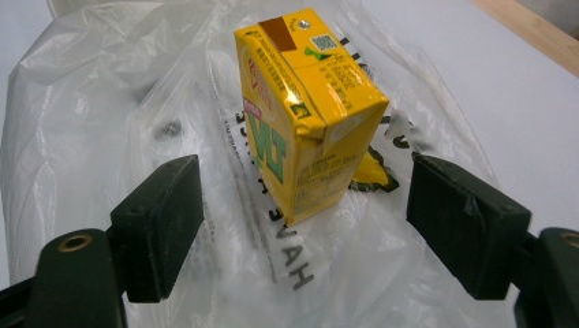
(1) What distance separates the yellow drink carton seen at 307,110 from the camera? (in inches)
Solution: Around 4.3 in
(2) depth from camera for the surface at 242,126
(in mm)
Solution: Around 232 mm
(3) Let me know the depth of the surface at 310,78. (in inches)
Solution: Around 4.5 in
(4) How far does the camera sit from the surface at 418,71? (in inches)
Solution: Around 7.2 in
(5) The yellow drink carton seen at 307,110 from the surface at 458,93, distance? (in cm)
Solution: Around 21.4 cm
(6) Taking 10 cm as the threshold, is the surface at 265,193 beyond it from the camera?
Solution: Yes
